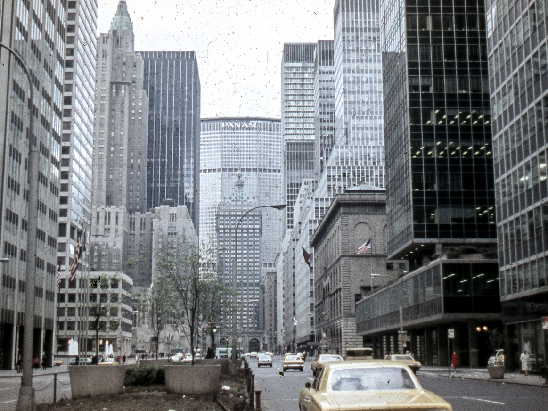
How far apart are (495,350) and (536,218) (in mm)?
22169

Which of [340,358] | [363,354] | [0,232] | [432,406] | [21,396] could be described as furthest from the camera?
[0,232]

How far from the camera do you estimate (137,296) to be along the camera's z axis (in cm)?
7141

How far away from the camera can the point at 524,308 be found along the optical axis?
54.9 m

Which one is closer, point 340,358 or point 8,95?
point 340,358

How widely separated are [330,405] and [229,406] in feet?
30.3

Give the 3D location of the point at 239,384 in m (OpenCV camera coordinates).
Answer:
(-1.43, 7.33, 30.79)

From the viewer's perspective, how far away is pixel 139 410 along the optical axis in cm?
1792

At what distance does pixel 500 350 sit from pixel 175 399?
49007 millimetres

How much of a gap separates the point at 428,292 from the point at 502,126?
2484cm

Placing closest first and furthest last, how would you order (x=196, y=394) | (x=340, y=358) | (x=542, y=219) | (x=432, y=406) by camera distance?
(x=432, y=406), (x=196, y=394), (x=340, y=358), (x=542, y=219)

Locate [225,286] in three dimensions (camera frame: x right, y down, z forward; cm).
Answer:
(-285, 482, 4442)

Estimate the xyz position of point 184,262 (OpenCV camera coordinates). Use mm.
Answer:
(-4586, 2906, 38316)

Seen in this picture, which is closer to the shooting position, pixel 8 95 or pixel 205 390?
pixel 205 390

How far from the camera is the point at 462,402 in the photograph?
958 inches

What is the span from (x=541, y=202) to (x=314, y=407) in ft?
137

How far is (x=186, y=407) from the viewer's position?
61.7ft

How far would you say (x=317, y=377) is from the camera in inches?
550

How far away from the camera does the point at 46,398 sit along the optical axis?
25.7m

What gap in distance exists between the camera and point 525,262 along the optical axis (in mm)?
53210

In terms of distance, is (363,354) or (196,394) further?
(363,354)

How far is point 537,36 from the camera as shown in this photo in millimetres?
50617

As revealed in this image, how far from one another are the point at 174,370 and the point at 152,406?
4.44 metres
